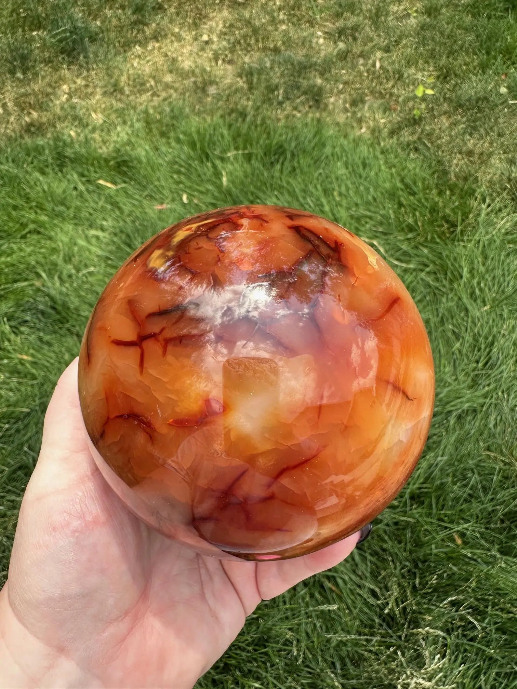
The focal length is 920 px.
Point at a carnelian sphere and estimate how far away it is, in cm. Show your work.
Position in the image: (255, 381)
Edges: (106, 288), (407, 478)
Size in the image = sqrt((407 - 106)^2 + (478 - 288)^2) = 356 px
Real size ≈ 12.4 cm
Distance = focal length * real size / size in the image = 920 * 12.4 / 356 = 32.0 cm
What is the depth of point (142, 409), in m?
0.318
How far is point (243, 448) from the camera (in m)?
0.307
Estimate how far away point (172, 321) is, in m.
0.318
